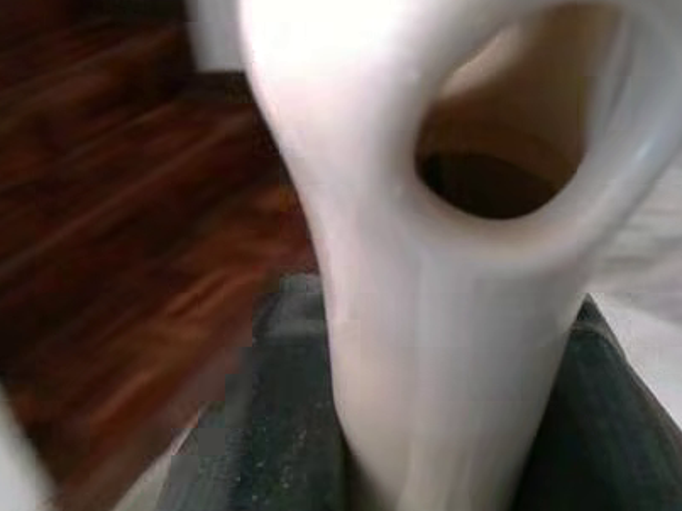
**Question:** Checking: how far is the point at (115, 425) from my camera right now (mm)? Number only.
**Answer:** 934

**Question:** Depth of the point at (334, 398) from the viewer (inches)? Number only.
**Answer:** 2.6

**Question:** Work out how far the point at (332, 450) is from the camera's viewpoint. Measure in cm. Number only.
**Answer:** 6.4

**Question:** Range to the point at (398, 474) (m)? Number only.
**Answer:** 0.064

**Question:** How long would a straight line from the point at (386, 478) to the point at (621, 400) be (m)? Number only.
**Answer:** 0.025

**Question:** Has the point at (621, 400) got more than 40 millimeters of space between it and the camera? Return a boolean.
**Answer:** True

